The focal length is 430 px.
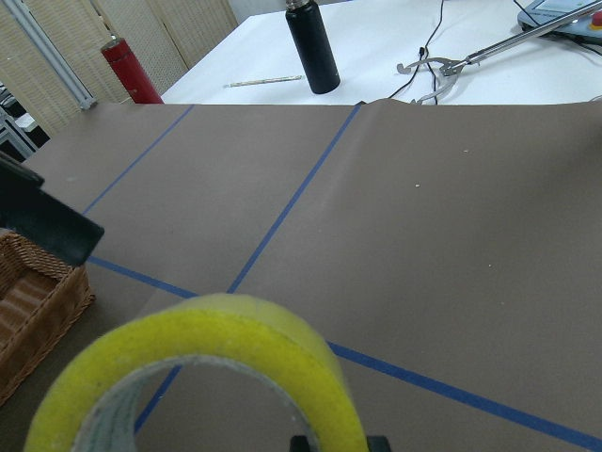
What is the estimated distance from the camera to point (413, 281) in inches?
17.59

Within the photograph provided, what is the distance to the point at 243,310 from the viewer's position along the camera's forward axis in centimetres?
14.2

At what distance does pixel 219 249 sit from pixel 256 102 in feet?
1.969

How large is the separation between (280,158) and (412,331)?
0.368 m

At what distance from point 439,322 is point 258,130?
49.1 cm

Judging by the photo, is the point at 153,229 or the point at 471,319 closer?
the point at 471,319

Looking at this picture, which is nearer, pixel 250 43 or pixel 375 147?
pixel 375 147

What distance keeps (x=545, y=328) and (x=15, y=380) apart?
565 millimetres

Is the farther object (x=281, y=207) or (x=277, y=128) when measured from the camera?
(x=277, y=128)

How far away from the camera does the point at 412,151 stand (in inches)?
23.13

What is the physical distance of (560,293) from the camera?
38.6 cm

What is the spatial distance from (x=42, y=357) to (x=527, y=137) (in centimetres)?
65.5

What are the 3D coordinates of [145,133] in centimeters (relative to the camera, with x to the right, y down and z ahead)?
(-33.2, -19.4, 92.5)

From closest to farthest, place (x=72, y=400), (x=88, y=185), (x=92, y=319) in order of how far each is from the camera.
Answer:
(x=72, y=400)
(x=92, y=319)
(x=88, y=185)

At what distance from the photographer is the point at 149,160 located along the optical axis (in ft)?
2.735

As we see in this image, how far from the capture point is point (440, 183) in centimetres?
53.0

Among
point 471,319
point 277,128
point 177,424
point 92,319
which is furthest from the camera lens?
point 277,128

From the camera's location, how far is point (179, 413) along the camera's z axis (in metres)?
0.433

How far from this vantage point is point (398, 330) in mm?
414

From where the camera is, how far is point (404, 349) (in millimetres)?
399

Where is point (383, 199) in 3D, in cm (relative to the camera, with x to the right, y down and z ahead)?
(10.3, -3.2, 54.4)

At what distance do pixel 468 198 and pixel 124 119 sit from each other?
829 millimetres

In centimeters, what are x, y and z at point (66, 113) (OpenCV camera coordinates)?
(-83.7, -39.5, 154.3)
